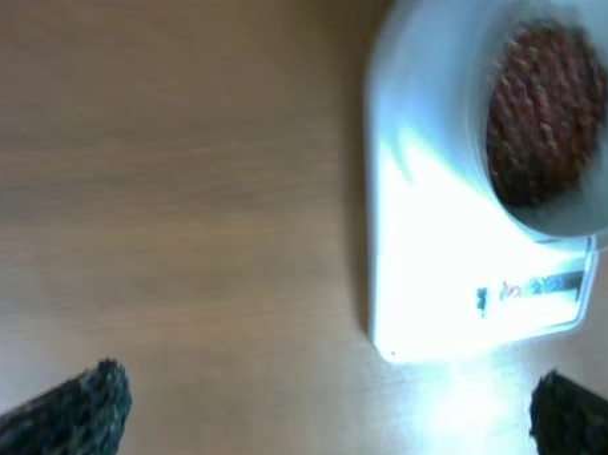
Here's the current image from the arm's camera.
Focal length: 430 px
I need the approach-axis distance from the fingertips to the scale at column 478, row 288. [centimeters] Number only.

15.4

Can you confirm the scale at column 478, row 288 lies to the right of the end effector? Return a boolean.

True

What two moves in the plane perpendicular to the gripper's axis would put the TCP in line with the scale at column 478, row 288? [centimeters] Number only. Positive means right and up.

(8.5, -7.0)

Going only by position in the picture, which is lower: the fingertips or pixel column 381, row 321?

The fingertips

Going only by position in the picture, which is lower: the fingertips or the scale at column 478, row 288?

The fingertips

